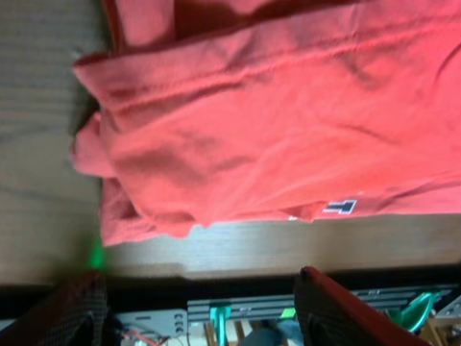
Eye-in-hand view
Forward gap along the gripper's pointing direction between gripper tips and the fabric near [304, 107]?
Approx. 7.9 cm.

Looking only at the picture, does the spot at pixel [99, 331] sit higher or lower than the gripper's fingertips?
The spot at pixel [99, 331] is lower in the picture.

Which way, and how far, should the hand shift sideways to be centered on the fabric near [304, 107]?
From here, 5.1 cm right.

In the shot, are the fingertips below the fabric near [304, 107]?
Yes.

